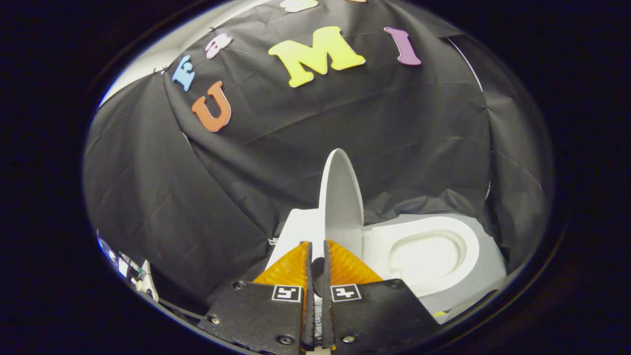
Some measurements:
[request] Between the tank near (294, 227) and point (313, 86), what's closest to the camera? Tell me briefly.
[reply] The tank near (294, 227).
[request] Estimate how far from the lens point (250, 240) is. Tell me briefly.
[reply] I'd say 113.4 cm.
[request] what is distance of the toilet seat near (423, 247) to the camera
Tell me briefly.
[reply] It's roughly 40.0 cm from the lens.
[request] Is point (332, 135) nearer the camera than point (228, 208), or is it the reverse? Tell me briefly.
[reply] Point (332, 135), by the look of it.
[request] Could you figure out which of point (202, 232) and point (384, 223) is farther away? Tell me briefly.
[reply] My answer is point (384, 223).
[request] What distance separates point (234, 171) from the camera? Tell me briefly.
[reply] Somewhere near 99.8 cm.
[request] Distance, the toilet seat near (423, 247) to point (313, 86)? Tell me briefly.
[reply] Around 87.8 cm.
[request] What is the direct line distance between the tank near (294, 227) and point (384, 223)? Tell me briefly.
[reply] About 83.4 cm apart.
